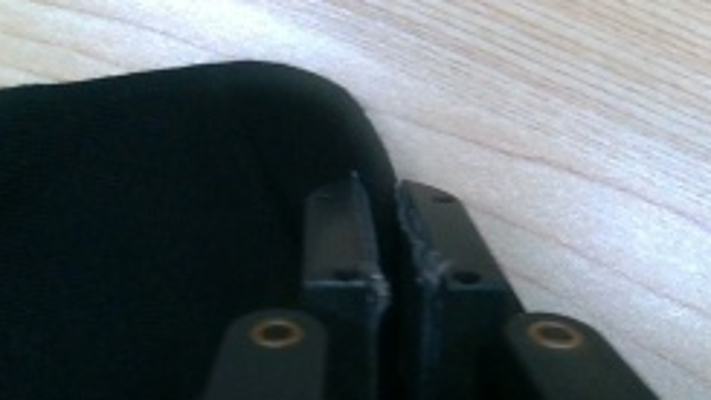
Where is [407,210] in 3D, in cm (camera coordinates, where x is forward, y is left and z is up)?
(9.2, -0.7, -0.1)

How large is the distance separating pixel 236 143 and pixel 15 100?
0.036 metres

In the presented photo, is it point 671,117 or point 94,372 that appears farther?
point 671,117

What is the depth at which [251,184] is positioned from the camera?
0.098 meters

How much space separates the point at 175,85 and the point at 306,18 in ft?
0.121

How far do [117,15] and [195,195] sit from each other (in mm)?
51

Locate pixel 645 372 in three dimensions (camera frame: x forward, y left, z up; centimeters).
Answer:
(11.2, -5.0, -3.0)

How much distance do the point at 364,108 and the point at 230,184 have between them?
3.4 centimetres

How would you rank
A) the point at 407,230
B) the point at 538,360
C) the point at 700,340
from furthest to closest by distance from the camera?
the point at 700,340
the point at 407,230
the point at 538,360

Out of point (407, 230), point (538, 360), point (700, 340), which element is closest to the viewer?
point (538, 360)

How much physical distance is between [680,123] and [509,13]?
0.039 meters

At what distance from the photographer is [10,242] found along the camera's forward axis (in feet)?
0.304

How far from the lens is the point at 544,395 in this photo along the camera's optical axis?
0.063 m

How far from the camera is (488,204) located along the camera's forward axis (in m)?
0.118

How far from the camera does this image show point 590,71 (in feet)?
0.414

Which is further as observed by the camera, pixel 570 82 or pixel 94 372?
pixel 570 82

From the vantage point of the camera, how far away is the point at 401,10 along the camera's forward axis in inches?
5.02

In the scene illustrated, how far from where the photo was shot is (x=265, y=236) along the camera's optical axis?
0.096 meters

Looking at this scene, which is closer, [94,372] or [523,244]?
[94,372]

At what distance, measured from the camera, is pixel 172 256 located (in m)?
0.094

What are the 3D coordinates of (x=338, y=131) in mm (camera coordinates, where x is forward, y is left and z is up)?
(99, 3, 11)

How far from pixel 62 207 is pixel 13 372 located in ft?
0.083

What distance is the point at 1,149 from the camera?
95 mm
